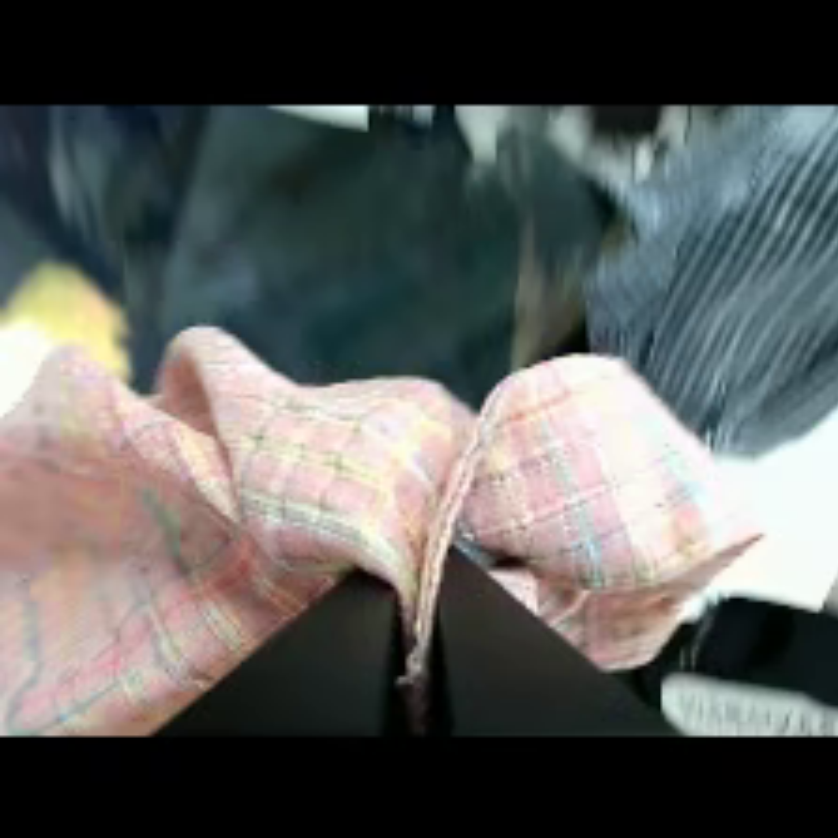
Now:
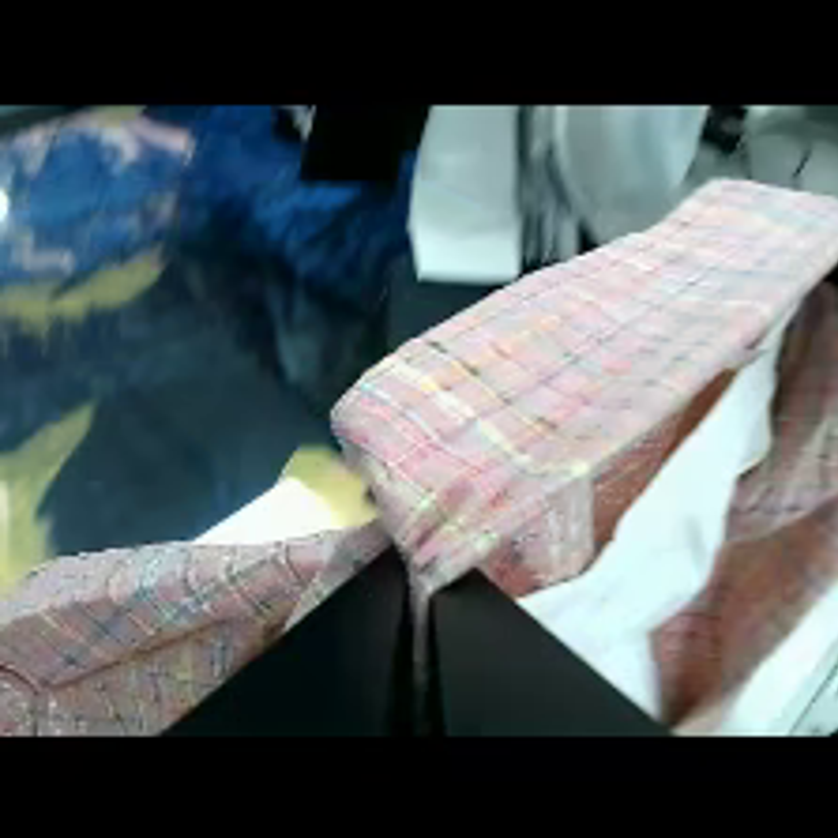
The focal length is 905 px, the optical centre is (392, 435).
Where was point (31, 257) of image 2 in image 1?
out of view
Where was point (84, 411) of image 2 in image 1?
out of view
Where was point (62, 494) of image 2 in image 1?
out of view
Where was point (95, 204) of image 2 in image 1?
out of view
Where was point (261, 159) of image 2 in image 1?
out of view
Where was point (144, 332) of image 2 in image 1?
out of view
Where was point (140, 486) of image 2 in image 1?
out of view
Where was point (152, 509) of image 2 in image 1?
out of view
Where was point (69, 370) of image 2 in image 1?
out of view
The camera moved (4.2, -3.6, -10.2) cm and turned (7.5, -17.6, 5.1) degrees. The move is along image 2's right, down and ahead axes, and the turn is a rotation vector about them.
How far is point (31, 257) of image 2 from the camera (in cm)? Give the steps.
Match in image 1: out of view, so can't triangulate
Depth by eye ~ 83.6 cm
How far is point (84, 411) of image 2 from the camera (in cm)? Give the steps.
Match in image 1: out of view, so can't triangulate
Depth by eye ~ 74.6 cm
